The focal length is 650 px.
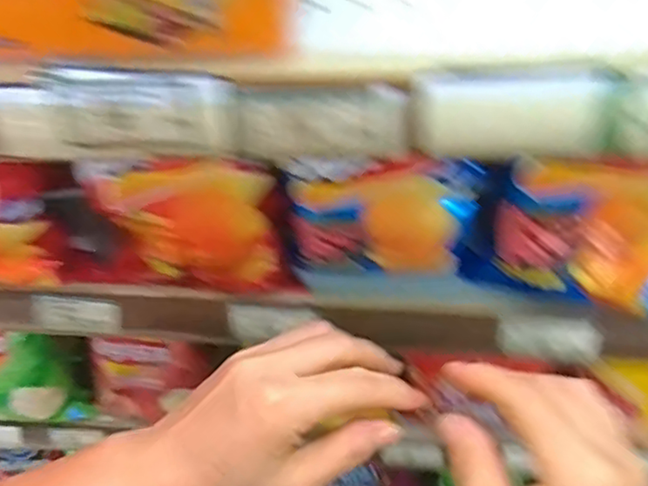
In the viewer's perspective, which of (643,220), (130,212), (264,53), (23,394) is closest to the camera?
(264,53)

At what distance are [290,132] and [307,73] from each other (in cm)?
3.0

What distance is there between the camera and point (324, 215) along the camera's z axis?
0.397 meters

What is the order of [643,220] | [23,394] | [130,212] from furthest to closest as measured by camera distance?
[23,394] → [130,212] → [643,220]

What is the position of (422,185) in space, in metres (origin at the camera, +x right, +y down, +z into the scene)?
(0.058, -0.034, 0.384)

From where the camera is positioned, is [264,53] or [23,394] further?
[23,394]

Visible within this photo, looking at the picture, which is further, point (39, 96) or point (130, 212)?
point (130, 212)

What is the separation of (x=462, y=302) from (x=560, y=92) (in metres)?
0.194

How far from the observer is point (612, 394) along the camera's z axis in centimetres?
56.9

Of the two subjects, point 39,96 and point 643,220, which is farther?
point 643,220

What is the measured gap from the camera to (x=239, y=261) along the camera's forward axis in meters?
0.432

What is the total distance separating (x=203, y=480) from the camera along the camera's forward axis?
0.279 meters

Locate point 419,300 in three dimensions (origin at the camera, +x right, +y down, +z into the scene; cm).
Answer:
(6.6, 4.0, 44.9)

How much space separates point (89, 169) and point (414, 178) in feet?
0.646

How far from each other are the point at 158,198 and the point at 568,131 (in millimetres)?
241

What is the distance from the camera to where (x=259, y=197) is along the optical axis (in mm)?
409

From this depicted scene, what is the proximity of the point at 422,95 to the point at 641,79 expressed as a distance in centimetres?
9.0

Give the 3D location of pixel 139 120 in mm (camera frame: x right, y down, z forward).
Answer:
(-85, -56, 299)

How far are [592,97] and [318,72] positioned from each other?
0.118m

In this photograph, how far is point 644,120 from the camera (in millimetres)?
276

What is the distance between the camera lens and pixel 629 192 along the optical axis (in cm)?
35.6

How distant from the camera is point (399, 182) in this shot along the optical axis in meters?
0.380

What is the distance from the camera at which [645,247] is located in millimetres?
370
